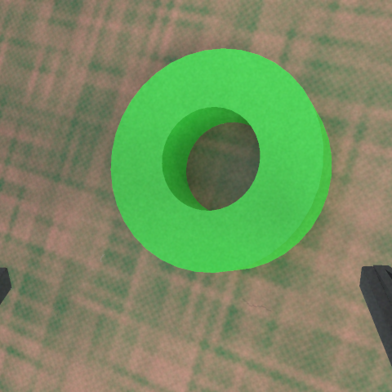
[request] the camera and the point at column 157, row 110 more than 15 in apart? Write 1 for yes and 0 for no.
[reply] 0
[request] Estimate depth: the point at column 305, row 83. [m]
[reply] Roughly 0.160 m
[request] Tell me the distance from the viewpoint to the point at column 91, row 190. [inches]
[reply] Roughly 7.4 in
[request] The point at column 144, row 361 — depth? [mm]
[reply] Roughly 172 mm
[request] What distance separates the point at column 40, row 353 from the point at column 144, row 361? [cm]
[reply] Roughly 4.4 cm
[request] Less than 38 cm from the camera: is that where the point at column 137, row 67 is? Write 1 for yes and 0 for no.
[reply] 1
